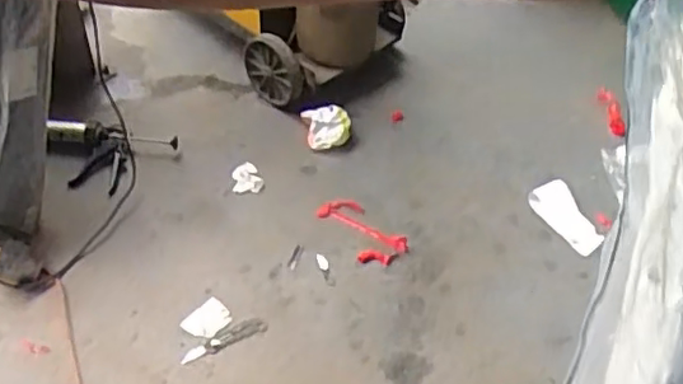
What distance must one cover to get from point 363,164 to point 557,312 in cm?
60.5

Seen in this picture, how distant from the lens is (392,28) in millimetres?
2034

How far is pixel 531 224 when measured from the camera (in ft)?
5.80

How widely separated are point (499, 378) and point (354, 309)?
33.4cm

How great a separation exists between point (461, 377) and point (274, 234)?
0.53 meters

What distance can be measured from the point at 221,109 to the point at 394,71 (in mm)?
527

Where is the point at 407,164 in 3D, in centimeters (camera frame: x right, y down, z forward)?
(16.8, -6.8, 186.7)

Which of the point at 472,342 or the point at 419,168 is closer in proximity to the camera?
the point at 472,342

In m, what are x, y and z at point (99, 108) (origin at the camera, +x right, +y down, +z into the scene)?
(-0.594, -0.203, 1.841)

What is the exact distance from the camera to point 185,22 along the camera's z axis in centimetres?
207.2

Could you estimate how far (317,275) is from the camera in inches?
63.31

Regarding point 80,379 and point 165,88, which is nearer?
point 80,379

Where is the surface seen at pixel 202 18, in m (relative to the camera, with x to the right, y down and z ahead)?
(-0.378, -0.473, 2.053)

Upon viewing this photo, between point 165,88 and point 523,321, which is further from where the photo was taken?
point 165,88

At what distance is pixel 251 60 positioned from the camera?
1.94 metres

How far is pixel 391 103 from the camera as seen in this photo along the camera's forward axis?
214.6 centimetres

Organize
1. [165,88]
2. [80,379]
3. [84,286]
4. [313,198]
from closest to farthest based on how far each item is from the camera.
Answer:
[80,379] < [84,286] < [313,198] < [165,88]

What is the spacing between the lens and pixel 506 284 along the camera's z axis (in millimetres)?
1640

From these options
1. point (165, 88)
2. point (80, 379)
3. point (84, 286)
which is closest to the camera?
point (80, 379)

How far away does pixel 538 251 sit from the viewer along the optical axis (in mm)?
1706

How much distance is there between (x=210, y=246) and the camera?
1676mm

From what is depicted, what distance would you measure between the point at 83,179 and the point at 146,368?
0.55 meters

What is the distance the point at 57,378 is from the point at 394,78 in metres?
1.22
